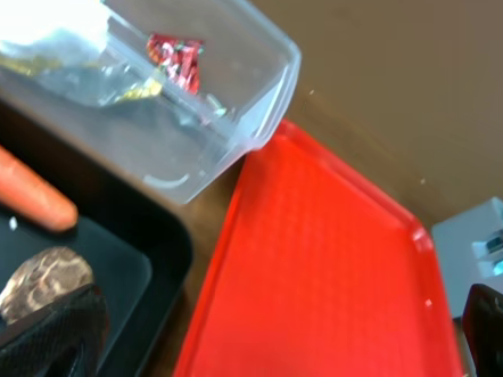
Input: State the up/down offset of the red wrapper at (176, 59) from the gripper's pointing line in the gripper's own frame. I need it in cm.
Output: Moving 1.3 centimetres up aligns it.
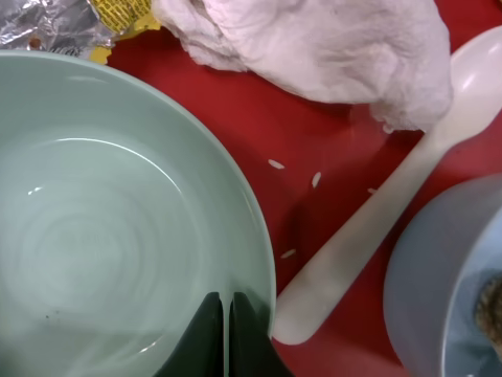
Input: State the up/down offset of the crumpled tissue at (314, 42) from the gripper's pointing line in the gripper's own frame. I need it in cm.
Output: Moving 6.7 centimetres up aligns it.
